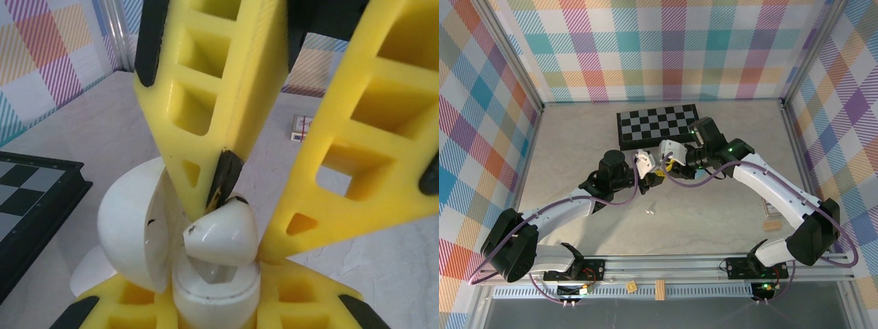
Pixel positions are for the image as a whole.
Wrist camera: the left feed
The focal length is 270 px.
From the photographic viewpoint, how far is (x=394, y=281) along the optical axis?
0.928 ft

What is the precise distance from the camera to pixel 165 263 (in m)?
0.062

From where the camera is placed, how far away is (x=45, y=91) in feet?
1.905

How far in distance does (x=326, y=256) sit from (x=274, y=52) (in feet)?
0.984

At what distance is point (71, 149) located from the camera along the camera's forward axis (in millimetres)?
474

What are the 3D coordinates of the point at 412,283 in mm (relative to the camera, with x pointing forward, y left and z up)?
(281, -207, -125)

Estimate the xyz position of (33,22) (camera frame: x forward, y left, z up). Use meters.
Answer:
(0.532, 0.362, 0.284)

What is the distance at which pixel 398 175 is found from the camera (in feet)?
0.147

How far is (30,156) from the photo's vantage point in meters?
0.393

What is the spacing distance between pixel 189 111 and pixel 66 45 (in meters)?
0.689

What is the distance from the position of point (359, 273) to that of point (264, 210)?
0.129m

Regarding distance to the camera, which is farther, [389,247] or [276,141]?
[276,141]

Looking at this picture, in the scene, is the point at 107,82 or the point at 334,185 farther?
the point at 107,82

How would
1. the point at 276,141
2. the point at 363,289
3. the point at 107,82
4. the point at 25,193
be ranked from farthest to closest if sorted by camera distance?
the point at 107,82
the point at 276,141
the point at 25,193
the point at 363,289

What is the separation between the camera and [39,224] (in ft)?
1.047

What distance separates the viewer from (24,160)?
0.387 metres

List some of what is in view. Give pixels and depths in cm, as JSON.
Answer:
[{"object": "white charging case", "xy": [214, 291], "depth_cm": 5.2}]

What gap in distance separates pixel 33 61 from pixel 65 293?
1.595 feet
